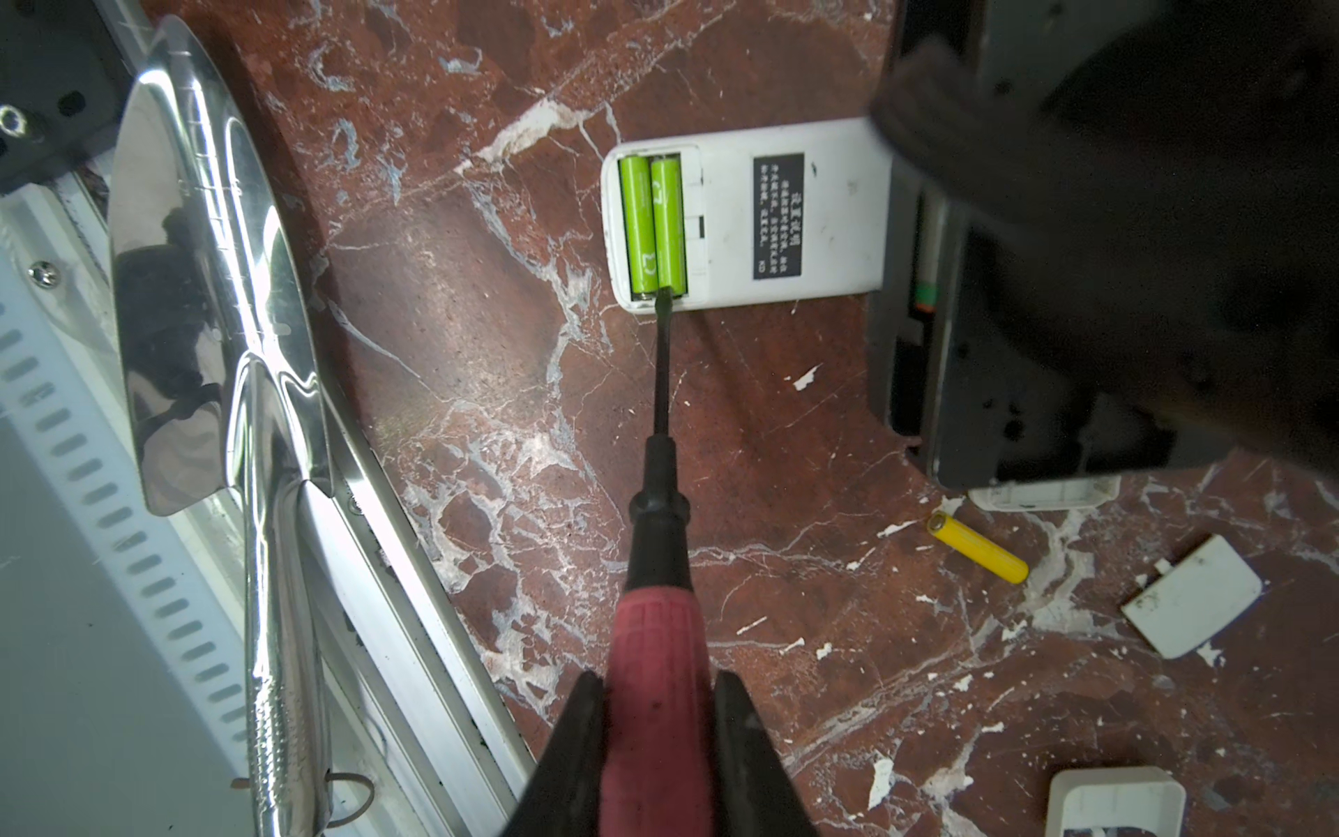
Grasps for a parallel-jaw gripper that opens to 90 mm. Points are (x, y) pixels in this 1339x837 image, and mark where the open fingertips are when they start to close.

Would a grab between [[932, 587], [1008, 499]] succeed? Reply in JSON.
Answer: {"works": false, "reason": "blocked"}

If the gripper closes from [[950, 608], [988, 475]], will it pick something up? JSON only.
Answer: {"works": false, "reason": "blocked"}

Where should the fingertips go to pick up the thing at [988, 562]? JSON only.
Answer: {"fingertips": [[909, 485], [1031, 598]]}

